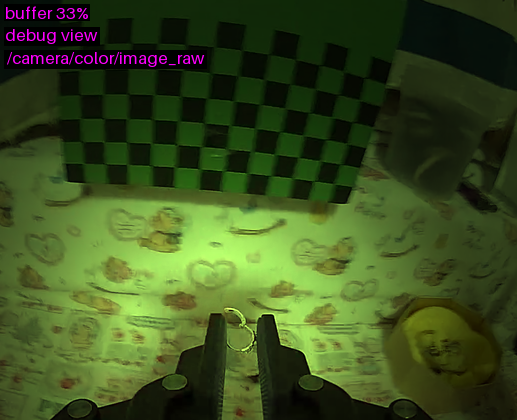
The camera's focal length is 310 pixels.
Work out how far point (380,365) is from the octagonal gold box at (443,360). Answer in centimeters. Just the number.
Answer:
6.7
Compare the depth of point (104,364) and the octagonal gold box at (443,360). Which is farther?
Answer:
octagonal gold box at (443,360)
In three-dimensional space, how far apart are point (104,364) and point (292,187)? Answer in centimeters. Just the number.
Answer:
18.8
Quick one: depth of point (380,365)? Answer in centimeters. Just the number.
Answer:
24.4
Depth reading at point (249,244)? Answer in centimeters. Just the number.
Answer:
21.7
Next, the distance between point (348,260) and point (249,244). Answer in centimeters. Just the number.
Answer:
8.2
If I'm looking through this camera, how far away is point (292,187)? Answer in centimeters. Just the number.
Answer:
17.8
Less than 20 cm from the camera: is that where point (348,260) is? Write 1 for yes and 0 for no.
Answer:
0
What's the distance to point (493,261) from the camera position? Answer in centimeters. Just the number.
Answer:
26.1
